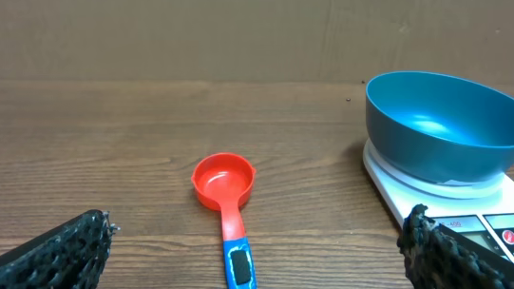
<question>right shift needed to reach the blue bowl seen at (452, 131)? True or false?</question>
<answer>True.</answer>
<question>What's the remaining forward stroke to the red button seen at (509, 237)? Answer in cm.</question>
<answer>13.3 centimetres.</answer>
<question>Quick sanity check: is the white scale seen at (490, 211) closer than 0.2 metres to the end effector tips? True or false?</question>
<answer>False.</answer>
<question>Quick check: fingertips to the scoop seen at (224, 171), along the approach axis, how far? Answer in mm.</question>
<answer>214 millimetres.</answer>
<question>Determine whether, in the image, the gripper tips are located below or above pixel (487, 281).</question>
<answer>Above.</answer>
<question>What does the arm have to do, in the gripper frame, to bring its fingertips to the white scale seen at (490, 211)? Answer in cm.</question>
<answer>22.7 centimetres to the right, 14.2 centimetres down and 16.0 centimetres forward.</answer>
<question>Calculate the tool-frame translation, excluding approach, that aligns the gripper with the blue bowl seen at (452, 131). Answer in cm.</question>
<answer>23.9 centimetres to the right and 11.0 centimetres down.</answer>
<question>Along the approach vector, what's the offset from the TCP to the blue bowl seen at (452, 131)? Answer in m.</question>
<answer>0.265 metres.</answer>
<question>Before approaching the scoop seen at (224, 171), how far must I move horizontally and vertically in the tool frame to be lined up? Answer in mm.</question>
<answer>40 millimetres to the left and 134 millimetres down.</answer>
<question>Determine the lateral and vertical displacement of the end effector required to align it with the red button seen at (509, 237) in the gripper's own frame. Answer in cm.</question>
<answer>22.9 centimetres to the right and 14.8 centimetres down.</answer>
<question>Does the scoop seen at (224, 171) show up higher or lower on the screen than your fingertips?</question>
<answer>Higher.</answer>
